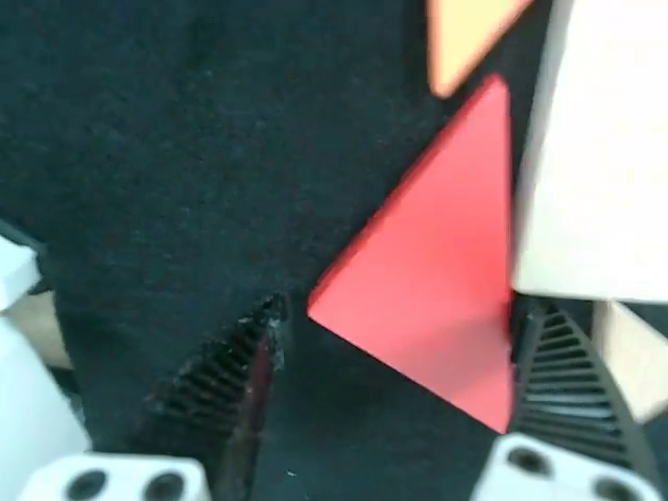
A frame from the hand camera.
From the lens, point column 509, row 370 is about 0.124 m away.
Point column 579, row 362 and point column 47, row 366 are 0.143 m apart.
Comparing point column 342, row 18 with point column 303, row 433, the nearer to the camera is point column 342, row 18.
Looking through the camera, point column 579, row 362 is about 0.095 m away.
Looking through the camera, point column 368, row 173 is about 0.110 m away.
The z-distance from the camera to point column 47, row 366 is 0.143 m.
The real-world distance between point column 203, row 312 and point column 342, row 18 is approximately 0.082 m.
Relative to the camera, point column 203, row 312 sits at a depth of 0.130 m.
